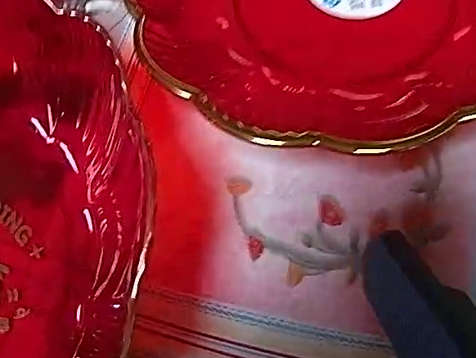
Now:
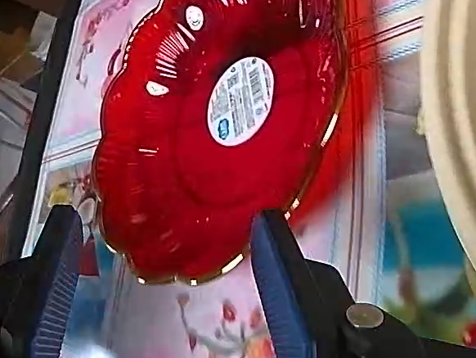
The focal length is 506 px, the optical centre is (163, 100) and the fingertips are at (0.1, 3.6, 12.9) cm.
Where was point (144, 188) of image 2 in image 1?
[204, 21]
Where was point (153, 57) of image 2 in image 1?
out of view
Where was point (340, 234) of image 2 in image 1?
out of view
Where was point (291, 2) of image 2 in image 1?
out of view
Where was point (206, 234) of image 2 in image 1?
[303, 104]
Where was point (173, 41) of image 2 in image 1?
out of view
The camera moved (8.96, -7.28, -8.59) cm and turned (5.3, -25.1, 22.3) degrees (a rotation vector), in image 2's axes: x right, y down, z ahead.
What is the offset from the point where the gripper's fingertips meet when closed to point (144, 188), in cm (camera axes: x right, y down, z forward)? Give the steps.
In image 1: (204, 21)
Lens distortion: small
With the camera's turn undone = (204, 21) rotated by (-5.3, 25.1, -22.3) degrees = (413, 4)
Shift in x = 413 - 144 = 269 px
Pixels from centre = 413 - 163 = 250 px
Depth = (focal length × move right - pixels from centre × move ahead) / shift = (506 × 8.96 - 250 × (-8.59)) / 269 = (4533.76 - (-2147.5)) / 269 = 6681.26 / 269 = 24.8 cm
Right of the camera = (x - centre x) × depth / focal length = (144 - 163) × 24.8 / 506 = -0.9 cm
Down from the camera = (y - centre y) × depth / focal length = (188 - 100) × 24.8 / 506 = 4.3 cm
Offset = (right, down, depth) - fingertips = (-0.9, 4.3, 24.8) - (0.1, 3.6, 12.9) = (-1.0, 0.7, 11.9) cm
Is that point where the fingertips would close? no
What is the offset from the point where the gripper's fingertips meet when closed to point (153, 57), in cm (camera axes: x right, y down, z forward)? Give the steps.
In image 1: out of view, so can't triangulate
Depth by eye ≈ 26.8 cm
Right of the camera = (x - centre x) × depth / focal length = (153 - 163) × 26.8 / 506 = -0.5 cm
Down from the camera = (y - centre y) × depth / focal length = (57 - 100) × 26.8 / 506 = -2.3 cm
Offset = (right, down, depth) - fingertips = (-0.5, -2.3, 26.8) - (0.1, 3.6, 12.9) = (-0.6, -5.9, 13.9) cm
Is that point where the fingertips would close? no
